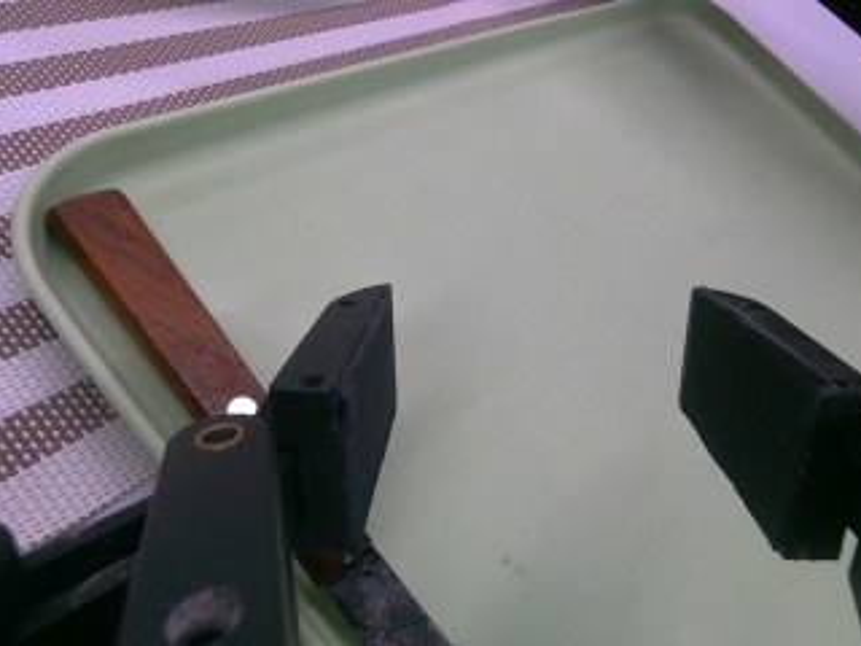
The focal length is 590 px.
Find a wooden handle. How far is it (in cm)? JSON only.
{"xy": [95, 222], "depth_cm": 12.6}
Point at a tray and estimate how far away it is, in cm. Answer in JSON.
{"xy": [566, 168], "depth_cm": 22.4}
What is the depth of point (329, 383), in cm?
7.3
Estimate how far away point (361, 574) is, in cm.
11.9
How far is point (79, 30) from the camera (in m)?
0.17
